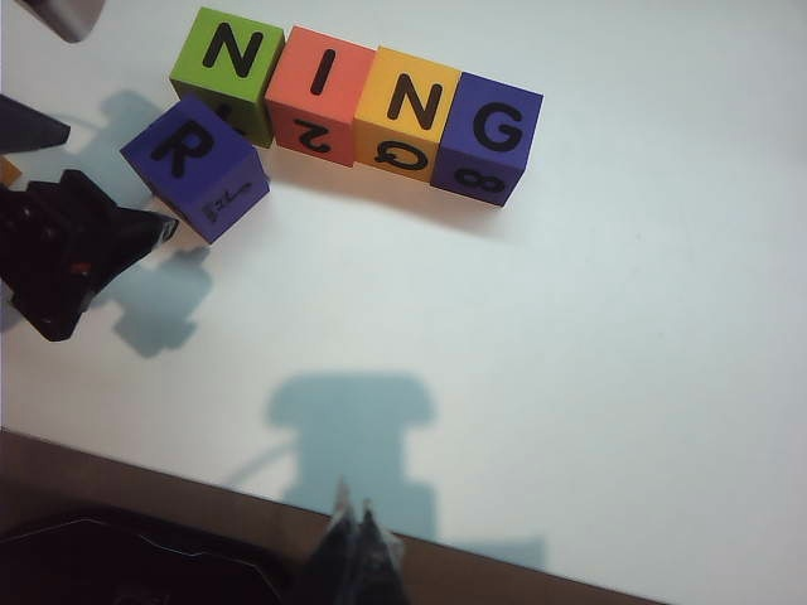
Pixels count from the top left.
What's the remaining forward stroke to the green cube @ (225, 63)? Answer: Around 28.3 cm to go.
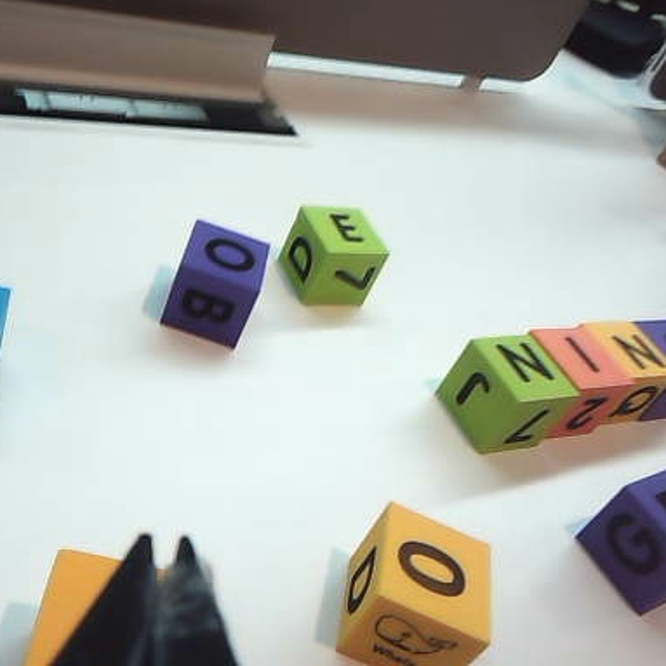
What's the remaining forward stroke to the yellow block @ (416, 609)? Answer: Around 15.2 cm to go.
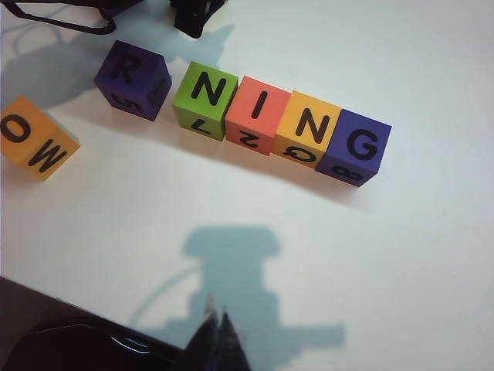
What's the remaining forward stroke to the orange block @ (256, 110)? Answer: Around 26.4 cm to go.
